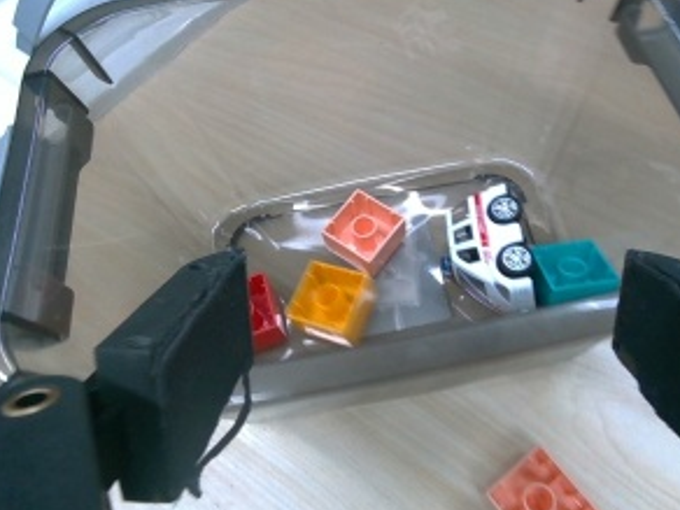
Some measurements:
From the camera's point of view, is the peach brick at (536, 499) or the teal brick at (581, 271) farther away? teal brick
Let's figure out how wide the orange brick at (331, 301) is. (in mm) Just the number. 39
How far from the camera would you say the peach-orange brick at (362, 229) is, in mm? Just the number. 269
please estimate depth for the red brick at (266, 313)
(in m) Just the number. 0.247
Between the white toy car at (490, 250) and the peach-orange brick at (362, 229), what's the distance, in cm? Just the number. 7.0
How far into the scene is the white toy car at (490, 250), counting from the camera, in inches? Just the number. 9.3
